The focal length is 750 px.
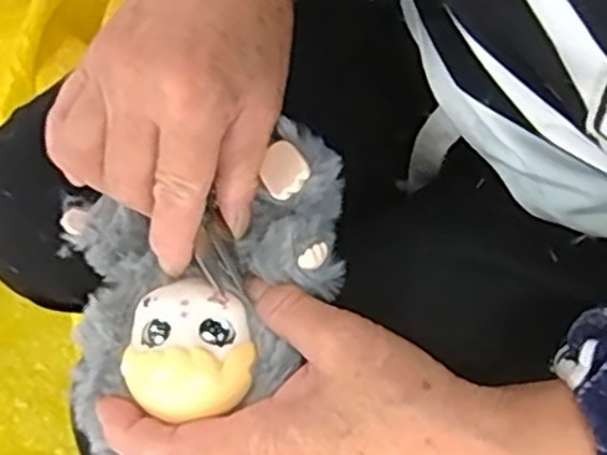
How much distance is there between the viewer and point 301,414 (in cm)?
27.9

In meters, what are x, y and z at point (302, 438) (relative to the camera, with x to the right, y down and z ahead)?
(0.001, 0.077, 0.277)

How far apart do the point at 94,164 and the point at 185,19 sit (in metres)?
0.064

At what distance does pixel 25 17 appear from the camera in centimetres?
68.9

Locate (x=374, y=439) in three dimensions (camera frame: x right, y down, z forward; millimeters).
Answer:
(26, 77, 269)

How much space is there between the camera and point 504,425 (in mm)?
259

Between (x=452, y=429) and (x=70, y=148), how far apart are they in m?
0.177

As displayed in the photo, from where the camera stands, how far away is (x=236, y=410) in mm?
295

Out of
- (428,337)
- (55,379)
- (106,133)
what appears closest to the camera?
(106,133)

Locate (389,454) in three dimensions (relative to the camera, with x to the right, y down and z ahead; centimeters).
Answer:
(3.2, 8.2, 26.7)

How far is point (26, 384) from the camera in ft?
2.602

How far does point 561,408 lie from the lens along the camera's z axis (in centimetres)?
26.1

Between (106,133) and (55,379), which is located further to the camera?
(55,379)

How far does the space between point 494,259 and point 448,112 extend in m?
0.072

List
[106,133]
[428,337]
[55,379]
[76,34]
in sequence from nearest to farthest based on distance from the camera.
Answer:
[106,133] → [428,337] → [76,34] → [55,379]

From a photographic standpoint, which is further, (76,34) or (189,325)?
(76,34)

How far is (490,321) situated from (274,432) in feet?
0.371

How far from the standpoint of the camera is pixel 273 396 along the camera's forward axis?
293mm

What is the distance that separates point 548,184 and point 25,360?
626mm

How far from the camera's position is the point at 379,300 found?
0.363m

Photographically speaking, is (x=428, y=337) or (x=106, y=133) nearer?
(x=106, y=133)

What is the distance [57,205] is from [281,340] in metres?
0.140

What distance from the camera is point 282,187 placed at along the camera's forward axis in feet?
1.014
